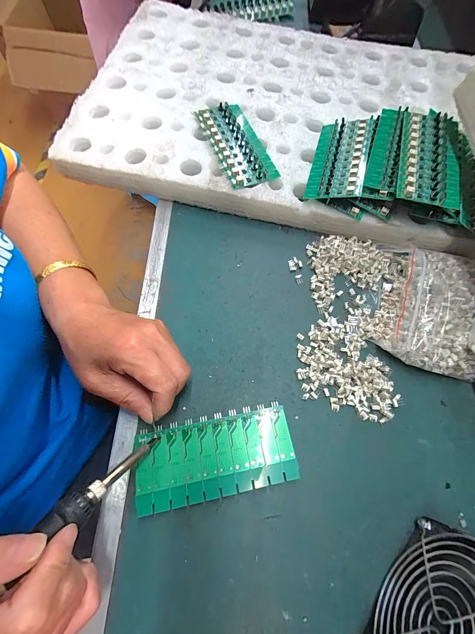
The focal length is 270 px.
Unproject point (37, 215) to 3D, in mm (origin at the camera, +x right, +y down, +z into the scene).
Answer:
(-199, -100, 282)

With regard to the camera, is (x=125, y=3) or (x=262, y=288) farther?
(x=125, y=3)

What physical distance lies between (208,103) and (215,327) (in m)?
0.313

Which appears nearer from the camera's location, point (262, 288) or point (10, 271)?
point (10, 271)

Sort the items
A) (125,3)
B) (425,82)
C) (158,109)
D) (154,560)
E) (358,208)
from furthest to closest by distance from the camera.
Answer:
(125,3) → (425,82) → (158,109) → (358,208) → (154,560)

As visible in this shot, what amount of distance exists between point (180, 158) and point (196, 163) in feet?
0.067

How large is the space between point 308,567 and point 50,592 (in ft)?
0.608

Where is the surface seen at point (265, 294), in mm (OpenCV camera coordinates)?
(34, -25, 313)

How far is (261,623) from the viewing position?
20.0 centimetres

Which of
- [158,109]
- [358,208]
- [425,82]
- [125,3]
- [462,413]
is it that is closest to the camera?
[462,413]

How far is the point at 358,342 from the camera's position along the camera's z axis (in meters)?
0.285

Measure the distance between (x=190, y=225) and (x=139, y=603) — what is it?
36.8 centimetres

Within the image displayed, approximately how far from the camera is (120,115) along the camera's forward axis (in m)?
0.368

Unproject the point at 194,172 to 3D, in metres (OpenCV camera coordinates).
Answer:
(-0.051, -0.175, 0.341)

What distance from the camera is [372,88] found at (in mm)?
422

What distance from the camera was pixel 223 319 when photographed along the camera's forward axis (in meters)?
0.301

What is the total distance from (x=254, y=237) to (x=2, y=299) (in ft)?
0.844

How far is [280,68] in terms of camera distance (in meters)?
0.424

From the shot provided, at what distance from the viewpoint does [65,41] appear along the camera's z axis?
44.74 inches

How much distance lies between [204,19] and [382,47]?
0.960 ft

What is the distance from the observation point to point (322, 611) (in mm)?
202

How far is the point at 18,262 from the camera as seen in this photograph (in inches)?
9.16

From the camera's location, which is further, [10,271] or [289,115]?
[289,115]
